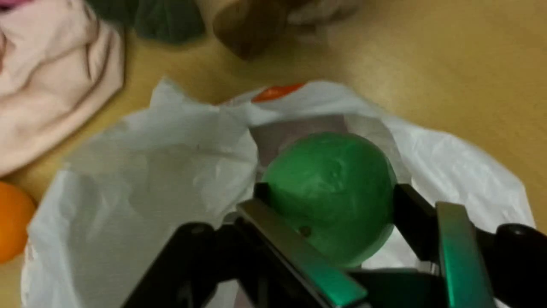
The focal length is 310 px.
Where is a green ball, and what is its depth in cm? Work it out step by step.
Position in the image: (329, 178)
Edges: (292, 145), (387, 239)
Apparent size = √((387 − 292)² + (239 − 145)²) = 134 px
True size ≈ 6.4 cm
Depth = focal length × true size ÷ apparent size = 310 × 6.4 ÷ 134 = 14.8 cm
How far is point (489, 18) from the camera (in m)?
0.302
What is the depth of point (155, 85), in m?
0.310
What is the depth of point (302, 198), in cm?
14.0
